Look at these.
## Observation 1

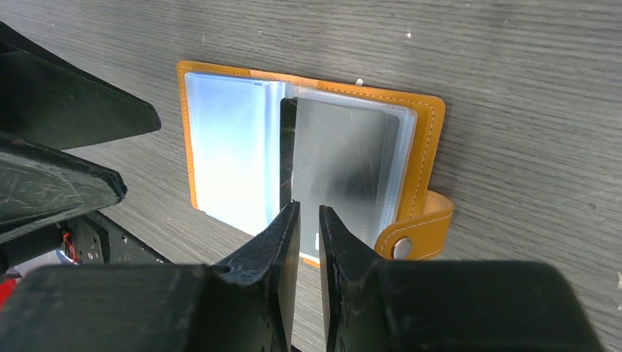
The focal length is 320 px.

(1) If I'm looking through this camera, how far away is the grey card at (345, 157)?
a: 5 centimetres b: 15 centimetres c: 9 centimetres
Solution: b
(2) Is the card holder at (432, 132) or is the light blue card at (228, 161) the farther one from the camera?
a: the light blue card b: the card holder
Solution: a
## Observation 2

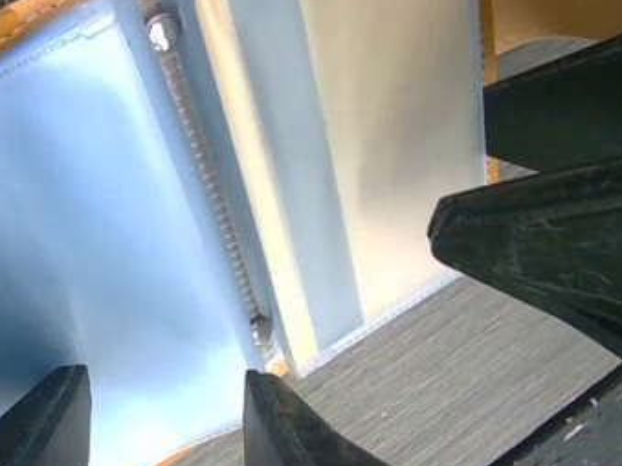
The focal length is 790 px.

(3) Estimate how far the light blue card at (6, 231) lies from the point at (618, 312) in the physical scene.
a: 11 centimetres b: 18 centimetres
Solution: a
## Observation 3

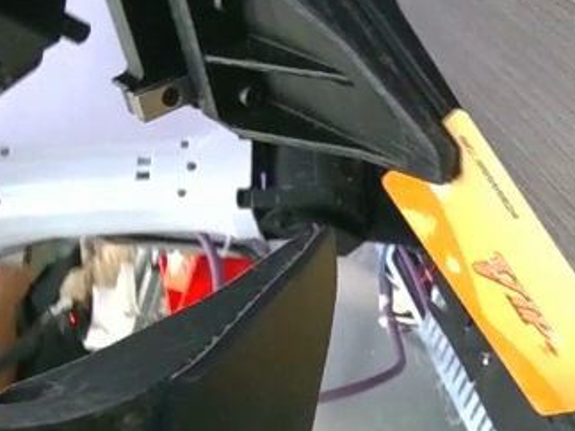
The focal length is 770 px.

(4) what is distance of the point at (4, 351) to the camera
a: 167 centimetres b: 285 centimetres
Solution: a
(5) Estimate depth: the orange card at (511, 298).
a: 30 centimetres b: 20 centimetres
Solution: b
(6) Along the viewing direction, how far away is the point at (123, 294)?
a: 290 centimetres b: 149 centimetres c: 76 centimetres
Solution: b
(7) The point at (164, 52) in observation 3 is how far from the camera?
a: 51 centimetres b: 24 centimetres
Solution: b
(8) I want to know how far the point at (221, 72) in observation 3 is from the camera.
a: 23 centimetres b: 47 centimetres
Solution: a
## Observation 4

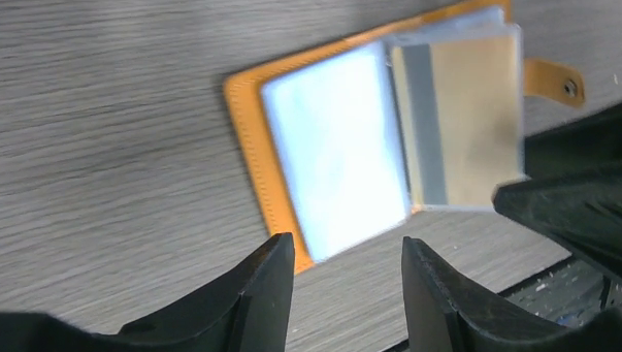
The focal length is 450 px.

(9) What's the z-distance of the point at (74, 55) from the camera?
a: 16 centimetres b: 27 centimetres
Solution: a
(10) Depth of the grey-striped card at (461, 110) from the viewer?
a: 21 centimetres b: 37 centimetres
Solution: a
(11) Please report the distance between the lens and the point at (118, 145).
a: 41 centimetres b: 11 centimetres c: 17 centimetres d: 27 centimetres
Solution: c
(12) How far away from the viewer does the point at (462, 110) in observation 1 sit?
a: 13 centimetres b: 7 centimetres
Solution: a
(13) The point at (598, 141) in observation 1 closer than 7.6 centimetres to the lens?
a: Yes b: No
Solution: b
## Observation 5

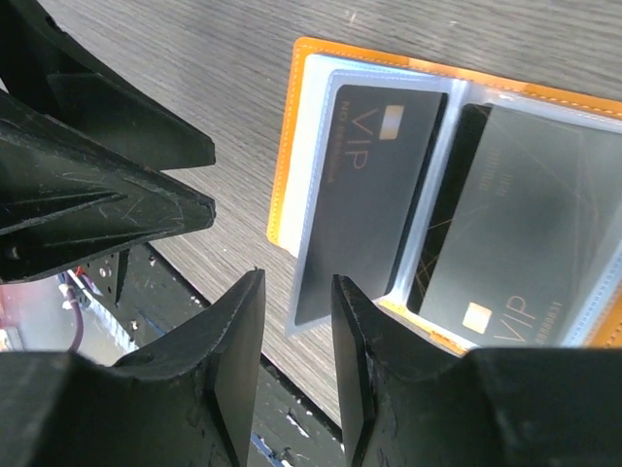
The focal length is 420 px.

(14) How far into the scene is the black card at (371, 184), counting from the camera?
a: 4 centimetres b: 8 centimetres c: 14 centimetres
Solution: c
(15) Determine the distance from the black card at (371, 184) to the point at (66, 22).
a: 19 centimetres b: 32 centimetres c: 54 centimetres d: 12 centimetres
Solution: b
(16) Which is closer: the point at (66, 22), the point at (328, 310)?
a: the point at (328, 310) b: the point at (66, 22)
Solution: a
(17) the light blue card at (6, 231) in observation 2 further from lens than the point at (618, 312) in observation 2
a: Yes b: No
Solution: b
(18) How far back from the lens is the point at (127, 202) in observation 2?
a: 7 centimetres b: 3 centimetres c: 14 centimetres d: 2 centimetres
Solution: c
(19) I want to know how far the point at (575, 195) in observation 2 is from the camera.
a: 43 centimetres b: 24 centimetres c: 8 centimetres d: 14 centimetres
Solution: d
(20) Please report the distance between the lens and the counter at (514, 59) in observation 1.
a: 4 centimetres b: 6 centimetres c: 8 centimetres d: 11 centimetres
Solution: d
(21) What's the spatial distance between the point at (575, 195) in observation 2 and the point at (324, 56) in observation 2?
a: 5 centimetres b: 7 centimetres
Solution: a
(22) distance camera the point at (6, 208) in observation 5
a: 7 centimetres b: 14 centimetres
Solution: b
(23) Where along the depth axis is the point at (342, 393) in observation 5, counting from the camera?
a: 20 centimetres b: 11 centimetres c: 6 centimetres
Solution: b
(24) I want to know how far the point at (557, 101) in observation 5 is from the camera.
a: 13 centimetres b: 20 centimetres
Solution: a
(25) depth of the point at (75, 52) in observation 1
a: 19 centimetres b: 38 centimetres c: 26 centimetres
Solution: c
